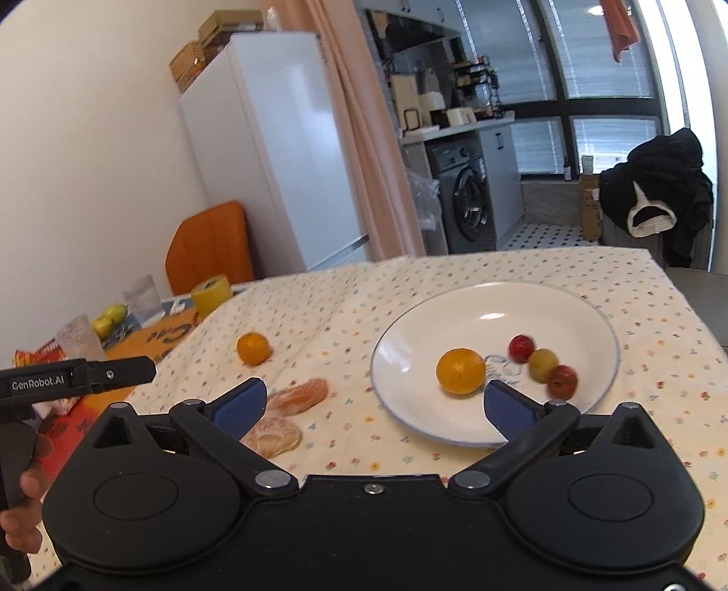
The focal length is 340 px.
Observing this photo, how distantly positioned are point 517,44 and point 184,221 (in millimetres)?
2651

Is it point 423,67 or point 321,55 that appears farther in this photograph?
point 423,67

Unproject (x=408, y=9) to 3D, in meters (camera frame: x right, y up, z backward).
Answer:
(0.205, 1.739, -1.461)

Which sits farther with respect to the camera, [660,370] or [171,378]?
[171,378]

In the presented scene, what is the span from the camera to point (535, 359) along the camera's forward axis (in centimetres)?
24.7

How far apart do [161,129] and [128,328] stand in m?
0.942

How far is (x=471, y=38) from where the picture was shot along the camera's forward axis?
2143 mm

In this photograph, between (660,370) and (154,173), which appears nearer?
(660,370)

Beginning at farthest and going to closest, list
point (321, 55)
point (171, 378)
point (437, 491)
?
point (321, 55), point (171, 378), point (437, 491)

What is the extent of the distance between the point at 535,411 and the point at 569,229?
2.682 metres

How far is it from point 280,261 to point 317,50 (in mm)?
822

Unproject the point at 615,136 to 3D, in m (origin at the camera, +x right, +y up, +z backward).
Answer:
(1.808, 1.228, -1.842)

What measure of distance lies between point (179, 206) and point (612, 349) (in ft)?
4.891

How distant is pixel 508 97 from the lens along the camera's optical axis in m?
2.247

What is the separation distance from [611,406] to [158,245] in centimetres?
148.4

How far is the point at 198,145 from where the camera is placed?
1.158m

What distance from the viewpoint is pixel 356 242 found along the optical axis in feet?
4.203

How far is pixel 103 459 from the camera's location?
0.048m

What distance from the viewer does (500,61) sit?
2.110 m

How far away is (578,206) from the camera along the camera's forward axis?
2.181 m

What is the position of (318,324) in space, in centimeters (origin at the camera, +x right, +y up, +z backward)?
(-7.3, -3.2, -44.3)

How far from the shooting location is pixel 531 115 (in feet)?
7.176

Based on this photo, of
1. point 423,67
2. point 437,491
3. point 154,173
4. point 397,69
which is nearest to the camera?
point 437,491
